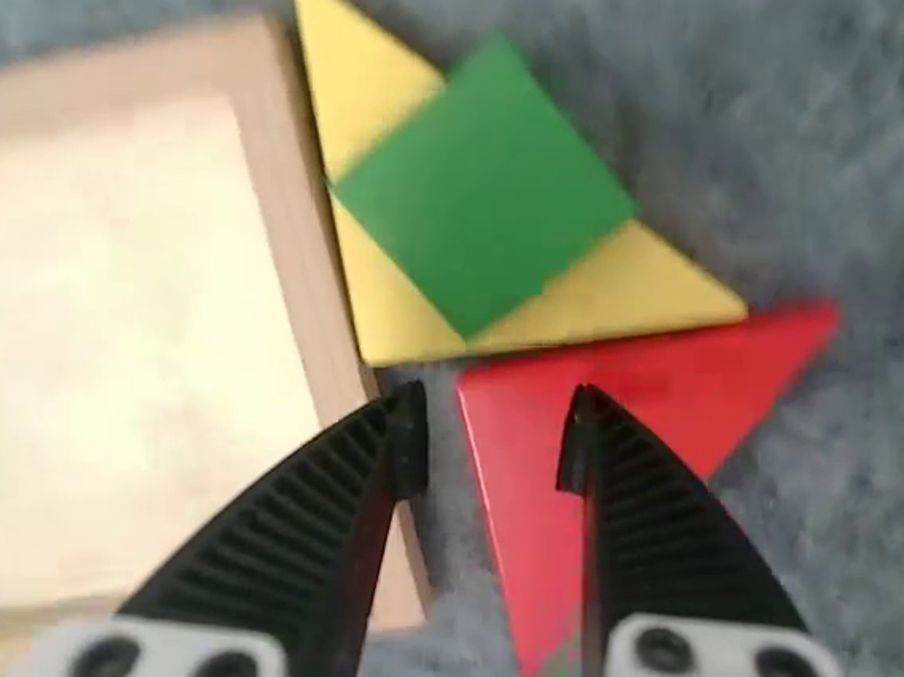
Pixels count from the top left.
<question>If the image were spun a whole turn in its own plane, would the green square lie to the left or right of the yellow triangle @ (633, 285)?
1: left
2: right</question>
<answer>1</answer>
<question>If I tell a helper to swap the green square with the yellow triangle @ (633, 285), in which direction would they carry the yellow triangle @ (633, 285) across the image, left or right?
1: left
2: right</question>
<answer>1</answer>
